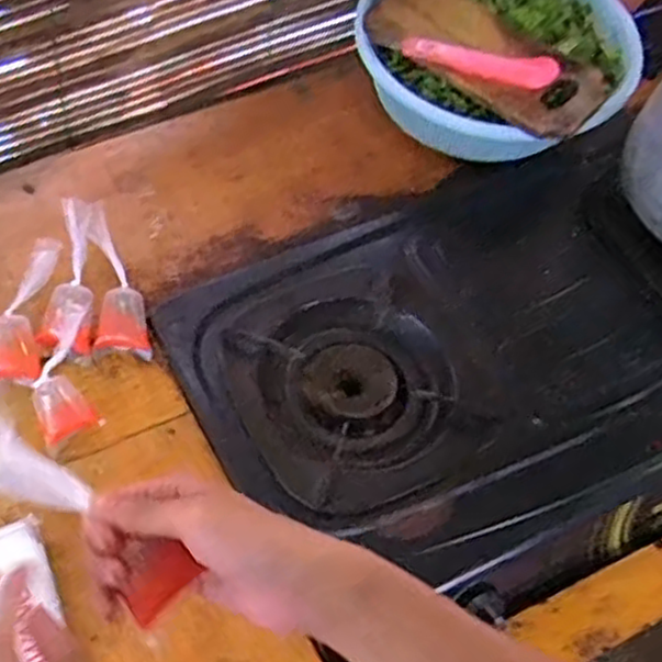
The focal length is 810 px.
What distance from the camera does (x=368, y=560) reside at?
410mm

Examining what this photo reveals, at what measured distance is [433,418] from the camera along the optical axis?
71.6cm

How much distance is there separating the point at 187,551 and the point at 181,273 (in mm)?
391

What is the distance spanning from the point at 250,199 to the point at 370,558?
48.6 cm

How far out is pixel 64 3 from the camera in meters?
0.739

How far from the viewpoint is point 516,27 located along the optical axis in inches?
33.27

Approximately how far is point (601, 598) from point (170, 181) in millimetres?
556

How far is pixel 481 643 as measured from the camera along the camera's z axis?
41.2 cm

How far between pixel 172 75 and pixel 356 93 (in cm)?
19.2

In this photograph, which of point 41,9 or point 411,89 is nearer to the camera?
point 41,9

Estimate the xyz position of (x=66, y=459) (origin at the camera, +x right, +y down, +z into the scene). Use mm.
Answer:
(-223, 108, 654)

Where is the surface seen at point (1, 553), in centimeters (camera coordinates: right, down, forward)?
(-25.2, 17.0, 58.1)

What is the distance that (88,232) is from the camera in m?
0.748

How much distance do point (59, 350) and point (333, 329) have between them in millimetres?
243

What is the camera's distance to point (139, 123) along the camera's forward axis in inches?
34.77

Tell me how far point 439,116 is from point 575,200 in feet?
0.512

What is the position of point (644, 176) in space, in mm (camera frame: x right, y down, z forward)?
(278, -137, 790)

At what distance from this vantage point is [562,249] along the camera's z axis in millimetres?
876

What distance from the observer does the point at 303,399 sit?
709 millimetres

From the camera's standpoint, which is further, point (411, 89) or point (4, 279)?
point (411, 89)
